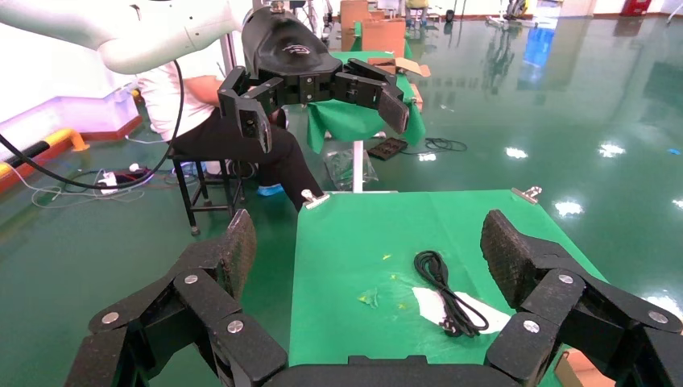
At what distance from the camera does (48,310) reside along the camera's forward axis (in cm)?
150.1

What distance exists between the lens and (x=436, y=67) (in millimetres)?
4291

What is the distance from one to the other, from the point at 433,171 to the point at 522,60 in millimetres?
3133

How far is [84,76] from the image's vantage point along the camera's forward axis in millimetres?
2541

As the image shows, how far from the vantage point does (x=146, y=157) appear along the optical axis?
2530 mm

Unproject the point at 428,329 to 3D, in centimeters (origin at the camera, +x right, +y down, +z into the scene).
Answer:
(13.8, 21.6, 57.4)

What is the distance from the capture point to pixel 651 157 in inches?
100.05

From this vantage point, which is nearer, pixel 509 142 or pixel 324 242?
pixel 324 242

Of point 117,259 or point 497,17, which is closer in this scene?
point 117,259

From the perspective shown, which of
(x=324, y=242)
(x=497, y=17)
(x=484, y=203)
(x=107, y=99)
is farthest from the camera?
(x=497, y=17)

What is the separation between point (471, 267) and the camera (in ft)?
2.268

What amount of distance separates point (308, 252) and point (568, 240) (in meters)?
0.564

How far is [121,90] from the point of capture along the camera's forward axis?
9.102 feet

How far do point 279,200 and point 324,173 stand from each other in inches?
15.33

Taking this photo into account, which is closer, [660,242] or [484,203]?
[484,203]

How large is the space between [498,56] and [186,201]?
14.810ft

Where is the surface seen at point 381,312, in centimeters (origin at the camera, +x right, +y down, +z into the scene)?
(6.4, 19.7, 60.3)

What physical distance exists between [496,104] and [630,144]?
1.127 metres

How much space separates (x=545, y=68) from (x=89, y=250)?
4873mm

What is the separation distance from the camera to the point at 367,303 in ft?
2.027

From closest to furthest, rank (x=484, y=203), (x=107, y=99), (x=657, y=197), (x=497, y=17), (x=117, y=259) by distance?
(x=484, y=203)
(x=117, y=259)
(x=657, y=197)
(x=107, y=99)
(x=497, y=17)

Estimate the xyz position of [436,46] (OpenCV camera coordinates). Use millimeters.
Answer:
(1316, -2134, 4945)

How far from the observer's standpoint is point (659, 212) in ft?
6.570
